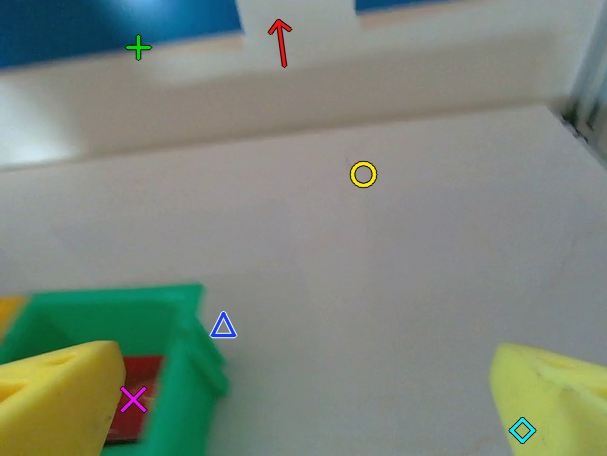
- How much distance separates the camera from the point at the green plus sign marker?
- 436 millimeters
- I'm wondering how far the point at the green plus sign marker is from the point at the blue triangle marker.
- 346 millimeters
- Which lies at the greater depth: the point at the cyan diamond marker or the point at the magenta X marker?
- the point at the magenta X marker
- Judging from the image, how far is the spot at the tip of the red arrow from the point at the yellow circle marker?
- 197 millimeters
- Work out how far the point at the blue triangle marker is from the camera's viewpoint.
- 297 millimeters
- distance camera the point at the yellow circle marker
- 408 millimeters
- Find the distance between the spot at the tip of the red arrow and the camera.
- 415 millimeters
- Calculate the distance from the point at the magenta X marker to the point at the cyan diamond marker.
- 234 millimeters
